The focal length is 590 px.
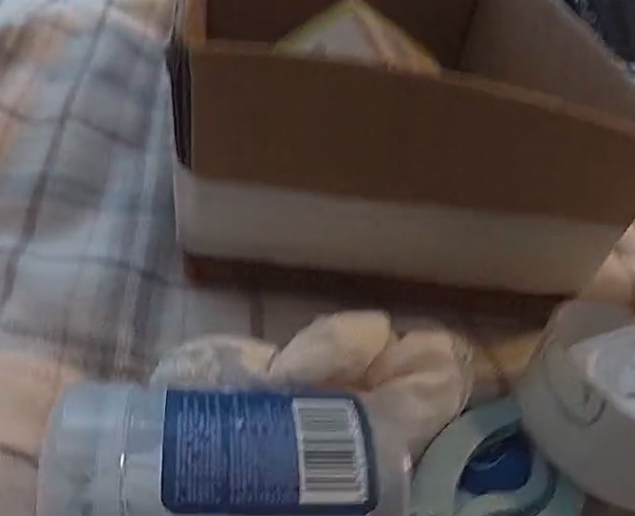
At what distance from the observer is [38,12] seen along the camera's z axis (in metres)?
0.317

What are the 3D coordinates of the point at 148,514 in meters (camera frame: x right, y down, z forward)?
(-0.035, 0.055, 0.112)

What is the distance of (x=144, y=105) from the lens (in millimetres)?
311

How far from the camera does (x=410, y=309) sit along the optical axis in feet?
0.812

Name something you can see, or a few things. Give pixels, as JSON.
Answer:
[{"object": "clear jar", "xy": [222, 496]}]

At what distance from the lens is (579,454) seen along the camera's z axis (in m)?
0.161

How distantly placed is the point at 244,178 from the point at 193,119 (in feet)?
0.090

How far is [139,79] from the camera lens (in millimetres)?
322

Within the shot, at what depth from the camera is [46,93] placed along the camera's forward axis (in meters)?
0.283

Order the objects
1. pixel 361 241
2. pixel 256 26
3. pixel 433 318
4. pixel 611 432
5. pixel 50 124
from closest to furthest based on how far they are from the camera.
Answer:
pixel 611 432
pixel 361 241
pixel 433 318
pixel 50 124
pixel 256 26

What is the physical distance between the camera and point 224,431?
12.7cm

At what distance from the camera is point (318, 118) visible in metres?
0.179

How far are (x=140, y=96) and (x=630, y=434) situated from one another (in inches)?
11.33

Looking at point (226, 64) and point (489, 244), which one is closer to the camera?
point (226, 64)

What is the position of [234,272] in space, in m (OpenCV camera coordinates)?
(-0.033, 0.006, 0.232)

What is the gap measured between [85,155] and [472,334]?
0.195 metres

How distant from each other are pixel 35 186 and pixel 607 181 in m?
0.240

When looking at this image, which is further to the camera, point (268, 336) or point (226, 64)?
point (268, 336)
